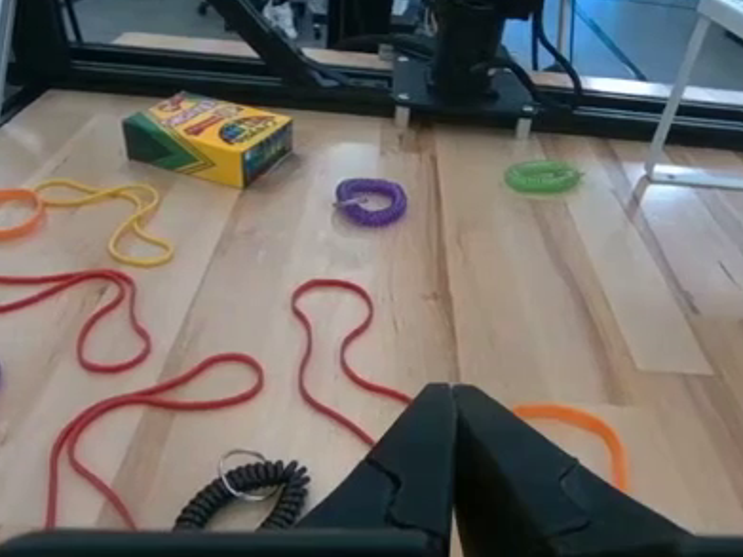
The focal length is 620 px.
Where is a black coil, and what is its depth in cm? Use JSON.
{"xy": [261, 476], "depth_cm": 23.3}
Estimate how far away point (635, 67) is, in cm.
298.9
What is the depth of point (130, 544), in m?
0.03
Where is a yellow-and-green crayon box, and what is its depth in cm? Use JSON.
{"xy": [206, 137], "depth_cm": 41.8}
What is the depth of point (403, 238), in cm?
39.2
